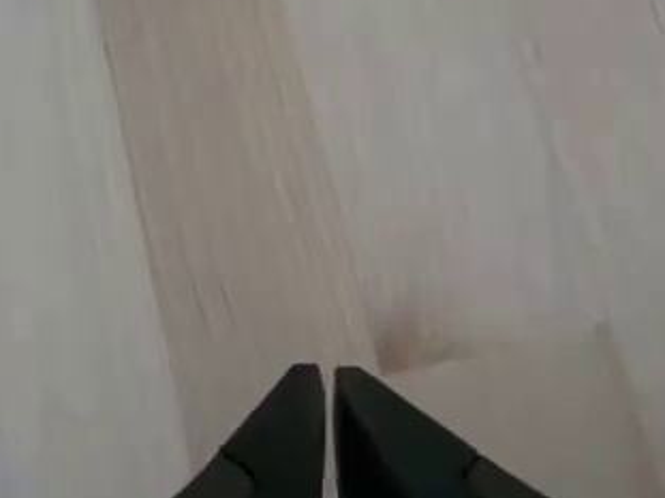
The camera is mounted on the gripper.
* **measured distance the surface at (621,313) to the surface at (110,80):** 13.0 centimetres
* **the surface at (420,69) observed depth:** 16.1 centimetres
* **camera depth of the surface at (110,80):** 17.3 centimetres
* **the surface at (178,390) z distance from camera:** 15.6 centimetres
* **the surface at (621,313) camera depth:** 14.6 centimetres
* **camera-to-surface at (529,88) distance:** 15.7 centimetres
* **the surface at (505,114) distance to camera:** 15.7 centimetres
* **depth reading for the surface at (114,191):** 16.7 centimetres
